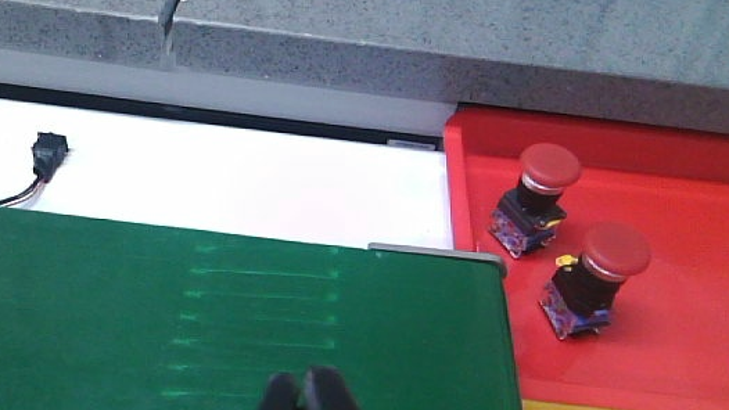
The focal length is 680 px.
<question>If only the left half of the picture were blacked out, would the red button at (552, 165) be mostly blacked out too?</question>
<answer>No.</answer>
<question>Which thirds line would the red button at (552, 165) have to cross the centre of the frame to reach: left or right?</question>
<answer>Left.</answer>
